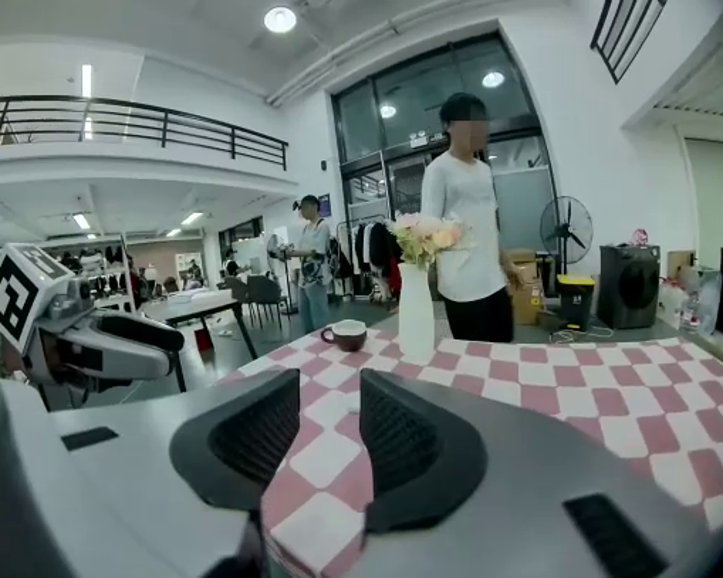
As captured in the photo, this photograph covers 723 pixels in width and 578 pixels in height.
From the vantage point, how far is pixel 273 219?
4.340m

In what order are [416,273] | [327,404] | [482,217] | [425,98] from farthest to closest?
[425,98]
[482,217]
[416,273]
[327,404]

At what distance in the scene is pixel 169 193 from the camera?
7.591 ft

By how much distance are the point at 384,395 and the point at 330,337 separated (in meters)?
0.558

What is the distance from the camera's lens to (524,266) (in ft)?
7.601

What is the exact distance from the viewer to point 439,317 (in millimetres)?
2797

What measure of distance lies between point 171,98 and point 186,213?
219.8cm

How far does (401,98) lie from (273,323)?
4291mm

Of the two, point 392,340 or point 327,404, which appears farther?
point 392,340

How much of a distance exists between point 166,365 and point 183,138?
3.819 metres

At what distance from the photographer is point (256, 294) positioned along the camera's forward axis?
265.6 cm

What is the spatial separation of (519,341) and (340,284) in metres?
2.842

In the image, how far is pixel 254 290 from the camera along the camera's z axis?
2.636m

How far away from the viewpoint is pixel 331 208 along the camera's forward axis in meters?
3.609

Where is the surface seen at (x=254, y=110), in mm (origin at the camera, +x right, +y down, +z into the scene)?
(-1950, -3417, 2977)

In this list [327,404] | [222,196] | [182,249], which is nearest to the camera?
[327,404]

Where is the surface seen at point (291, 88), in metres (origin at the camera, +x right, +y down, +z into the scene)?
(-1.243, -3.900, 3.023)

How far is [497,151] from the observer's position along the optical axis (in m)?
2.502

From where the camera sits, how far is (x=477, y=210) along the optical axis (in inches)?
30.28

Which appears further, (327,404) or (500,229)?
(500,229)

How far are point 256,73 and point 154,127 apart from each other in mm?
2270

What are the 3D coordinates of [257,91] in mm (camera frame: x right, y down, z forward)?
(-1911, -3840, 2873)

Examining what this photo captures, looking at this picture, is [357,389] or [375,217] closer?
[357,389]
